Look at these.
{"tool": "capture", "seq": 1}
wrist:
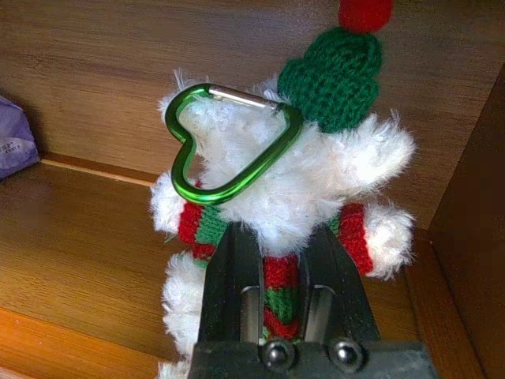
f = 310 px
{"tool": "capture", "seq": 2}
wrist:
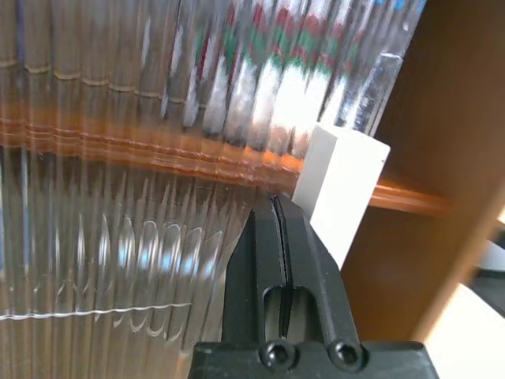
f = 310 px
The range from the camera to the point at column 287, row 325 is 0.072 meters.
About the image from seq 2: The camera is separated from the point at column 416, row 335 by 0.161 meters.
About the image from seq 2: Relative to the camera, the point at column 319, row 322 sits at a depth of 0.063 meters.
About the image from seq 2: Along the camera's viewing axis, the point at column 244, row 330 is 0.062 meters out.
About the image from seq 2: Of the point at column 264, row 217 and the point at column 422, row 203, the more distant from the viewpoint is the point at column 422, row 203.
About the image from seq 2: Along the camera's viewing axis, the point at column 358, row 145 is 0.091 meters out.
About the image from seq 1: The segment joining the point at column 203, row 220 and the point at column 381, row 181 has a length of 0.056 meters.
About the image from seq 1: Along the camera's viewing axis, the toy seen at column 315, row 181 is 0.087 meters out.
